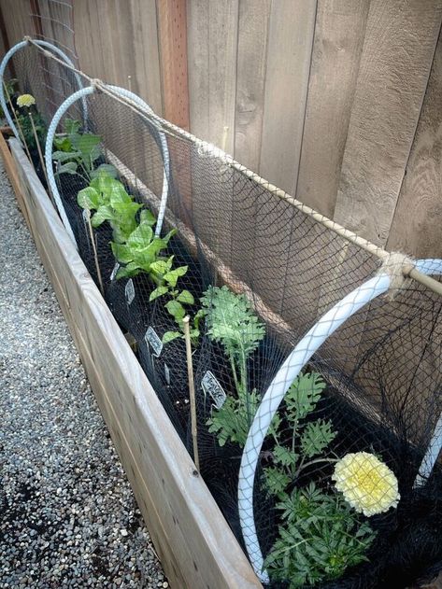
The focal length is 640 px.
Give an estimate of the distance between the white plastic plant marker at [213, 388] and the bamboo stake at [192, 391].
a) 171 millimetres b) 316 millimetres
a
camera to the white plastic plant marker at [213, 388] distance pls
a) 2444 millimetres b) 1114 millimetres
b
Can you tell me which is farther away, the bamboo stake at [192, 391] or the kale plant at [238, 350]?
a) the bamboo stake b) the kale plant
b
